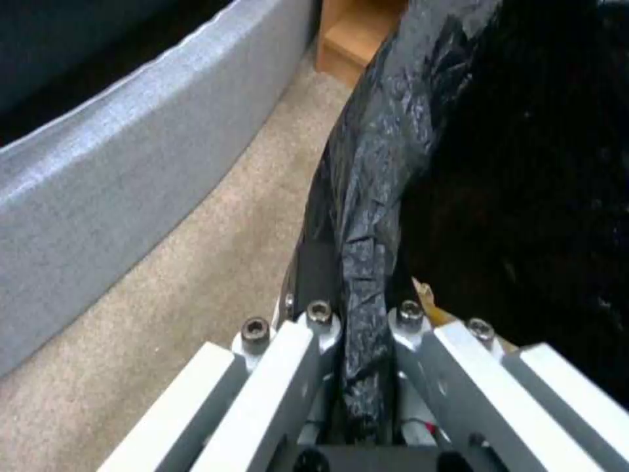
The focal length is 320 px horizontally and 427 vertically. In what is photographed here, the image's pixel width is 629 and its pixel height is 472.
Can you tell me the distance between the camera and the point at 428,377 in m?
0.086

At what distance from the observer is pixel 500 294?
0.770 ft

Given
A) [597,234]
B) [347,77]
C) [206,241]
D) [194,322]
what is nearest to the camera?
[597,234]

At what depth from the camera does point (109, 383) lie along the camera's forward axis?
39.6 centimetres

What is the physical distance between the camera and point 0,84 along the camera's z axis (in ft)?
0.920

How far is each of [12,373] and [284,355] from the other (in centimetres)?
48.5

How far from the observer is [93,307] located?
1.423 ft

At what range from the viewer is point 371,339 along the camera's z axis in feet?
0.295

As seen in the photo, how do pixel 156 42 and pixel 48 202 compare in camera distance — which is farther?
pixel 156 42

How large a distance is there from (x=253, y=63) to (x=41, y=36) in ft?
0.934

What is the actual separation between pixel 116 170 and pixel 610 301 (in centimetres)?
45.4

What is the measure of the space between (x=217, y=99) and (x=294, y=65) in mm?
267

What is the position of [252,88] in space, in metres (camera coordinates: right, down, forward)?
(-0.105, -0.186, 0.541)

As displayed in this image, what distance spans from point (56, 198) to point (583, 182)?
17.51 inches

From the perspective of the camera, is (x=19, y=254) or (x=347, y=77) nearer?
(x=19, y=254)

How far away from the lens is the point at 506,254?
0.227 metres

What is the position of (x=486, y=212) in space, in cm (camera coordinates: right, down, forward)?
(11.8, -1.2, 21.9)

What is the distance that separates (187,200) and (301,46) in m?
0.361

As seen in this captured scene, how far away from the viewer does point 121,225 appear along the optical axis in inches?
16.15

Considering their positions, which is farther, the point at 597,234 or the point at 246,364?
the point at 597,234

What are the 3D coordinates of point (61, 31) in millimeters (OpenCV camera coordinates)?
(-240, -145, 300)

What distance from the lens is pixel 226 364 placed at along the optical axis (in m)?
0.077

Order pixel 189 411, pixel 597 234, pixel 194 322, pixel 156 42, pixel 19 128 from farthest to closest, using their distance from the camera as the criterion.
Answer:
pixel 194 322
pixel 156 42
pixel 19 128
pixel 597 234
pixel 189 411
